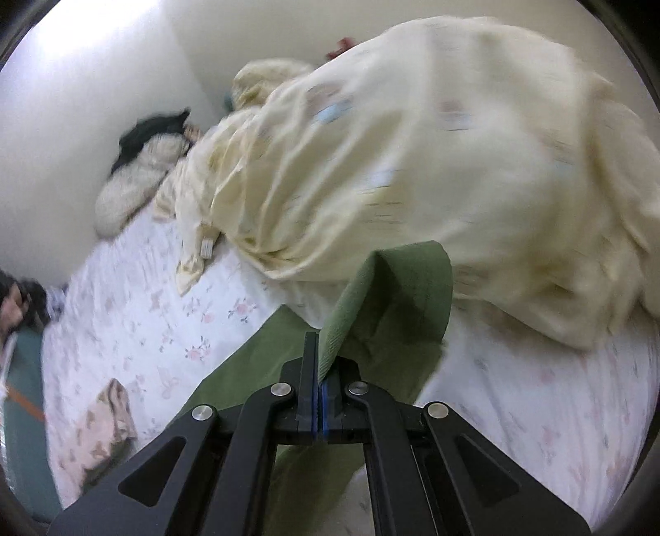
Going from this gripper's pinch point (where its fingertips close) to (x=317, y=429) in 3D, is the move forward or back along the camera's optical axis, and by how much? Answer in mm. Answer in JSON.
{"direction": "back", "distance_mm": 63}

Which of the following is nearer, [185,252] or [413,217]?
[413,217]

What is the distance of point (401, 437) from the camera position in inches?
2.17

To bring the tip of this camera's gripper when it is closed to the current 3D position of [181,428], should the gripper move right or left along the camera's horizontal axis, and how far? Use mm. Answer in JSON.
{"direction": "left", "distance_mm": 41}

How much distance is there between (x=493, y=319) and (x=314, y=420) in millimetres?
309

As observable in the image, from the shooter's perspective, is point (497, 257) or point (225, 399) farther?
point (225, 399)

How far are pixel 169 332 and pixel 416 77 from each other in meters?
0.541

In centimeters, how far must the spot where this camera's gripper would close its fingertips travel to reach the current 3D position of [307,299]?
25.5

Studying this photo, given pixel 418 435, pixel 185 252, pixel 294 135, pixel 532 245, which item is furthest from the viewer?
pixel 185 252

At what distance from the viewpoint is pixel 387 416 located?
0.064 metres

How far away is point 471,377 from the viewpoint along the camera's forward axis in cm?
24.6

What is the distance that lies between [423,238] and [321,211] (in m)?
0.105

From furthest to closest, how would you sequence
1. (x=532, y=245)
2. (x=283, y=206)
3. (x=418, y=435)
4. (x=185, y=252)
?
(x=185, y=252) → (x=283, y=206) → (x=532, y=245) → (x=418, y=435)

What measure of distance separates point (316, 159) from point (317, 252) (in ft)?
0.315

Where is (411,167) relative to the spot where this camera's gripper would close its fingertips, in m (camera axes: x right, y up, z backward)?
(0.073, 0.125, -0.059)

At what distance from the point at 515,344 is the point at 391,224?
0.758ft

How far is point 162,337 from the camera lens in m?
0.416

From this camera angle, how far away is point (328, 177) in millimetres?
233

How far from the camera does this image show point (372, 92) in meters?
0.191

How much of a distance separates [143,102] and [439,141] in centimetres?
142.1

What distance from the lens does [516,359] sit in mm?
235

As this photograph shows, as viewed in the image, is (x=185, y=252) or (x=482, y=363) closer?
(x=482, y=363)

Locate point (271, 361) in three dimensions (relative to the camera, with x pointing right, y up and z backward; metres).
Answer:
(-0.070, -0.122, -0.338)

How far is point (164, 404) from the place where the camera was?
329 mm

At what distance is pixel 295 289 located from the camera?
39.8 cm

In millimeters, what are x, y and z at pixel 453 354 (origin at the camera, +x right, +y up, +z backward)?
(162, -98, -271)

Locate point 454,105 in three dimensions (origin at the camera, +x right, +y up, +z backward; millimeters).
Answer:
(115, 146, -160)
